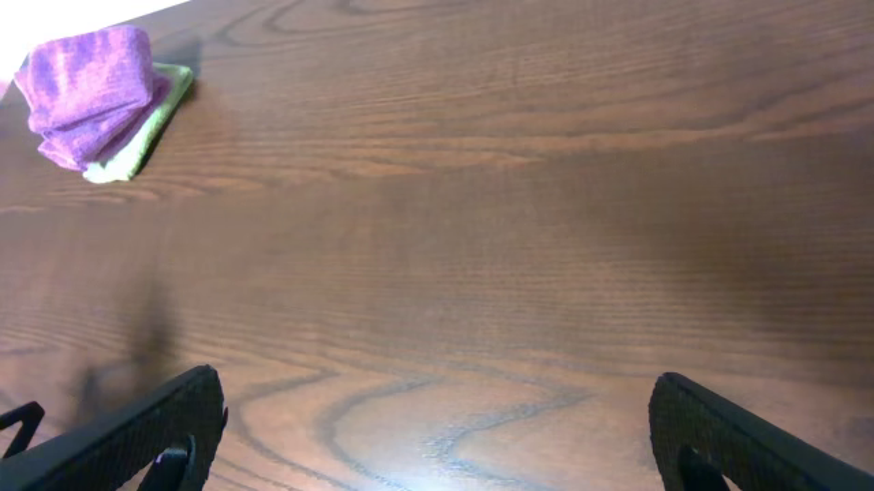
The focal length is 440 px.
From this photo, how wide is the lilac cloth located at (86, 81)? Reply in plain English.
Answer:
Maybe 0.15m.
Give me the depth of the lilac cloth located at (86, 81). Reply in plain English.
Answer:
That's 0.53m.
